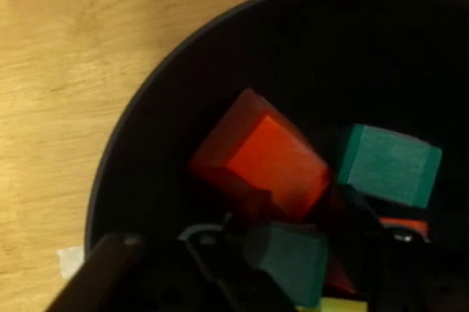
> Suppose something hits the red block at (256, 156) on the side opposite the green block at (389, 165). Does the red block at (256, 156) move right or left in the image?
Right.
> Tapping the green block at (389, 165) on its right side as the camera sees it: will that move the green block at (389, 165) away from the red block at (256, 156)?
No.
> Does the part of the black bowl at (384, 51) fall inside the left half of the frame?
No.
